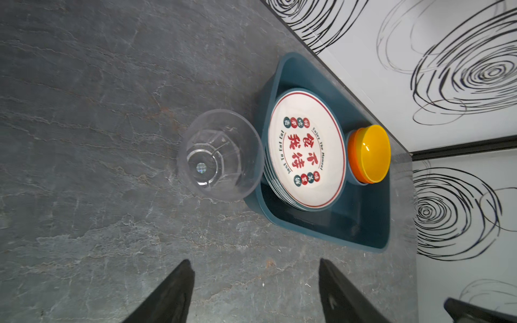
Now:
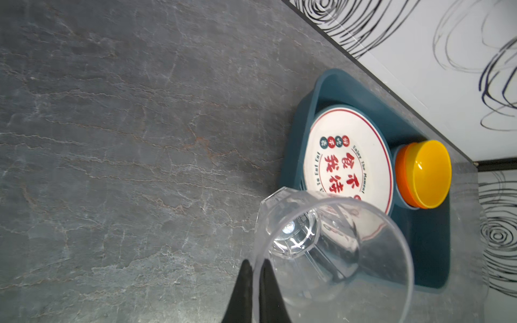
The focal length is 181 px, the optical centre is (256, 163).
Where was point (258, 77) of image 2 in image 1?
[225, 56]
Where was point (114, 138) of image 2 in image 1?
[65, 99]
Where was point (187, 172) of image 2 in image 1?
[151, 142]
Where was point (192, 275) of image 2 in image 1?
[157, 245]
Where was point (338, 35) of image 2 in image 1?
[301, 29]
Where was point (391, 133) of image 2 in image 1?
[344, 119]
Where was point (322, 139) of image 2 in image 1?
[286, 119]
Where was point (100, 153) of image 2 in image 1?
[48, 114]
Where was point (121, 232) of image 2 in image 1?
[74, 199]
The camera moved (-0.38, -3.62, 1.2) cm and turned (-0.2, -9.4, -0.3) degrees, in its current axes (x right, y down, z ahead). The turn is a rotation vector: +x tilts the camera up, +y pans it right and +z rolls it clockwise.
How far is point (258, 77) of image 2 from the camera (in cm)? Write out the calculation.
Same point in image 1: (225, 56)
Lens distortion: small, but non-square pixels can throw off triangulation
Depth: about 28.6 cm
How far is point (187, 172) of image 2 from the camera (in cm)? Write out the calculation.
Same point in image 1: (151, 142)
Lens distortion: small
With the camera's turn undone = (151, 142) rotated by (0.2, 9.4, 0.3) degrees = (188, 143)
Disparity in y = 143 - 172 = -29 px
Pixels from centre = 143 - 163 = -20 px
Depth = (focal length * move down - pixels from centre * move ahead) / disparity = (181 * (-3.62) - (-20) * 1.2) / (-29) = (-655.22 - (-24)) / (-29) = -631.22 / (-29) = 21.8 cm
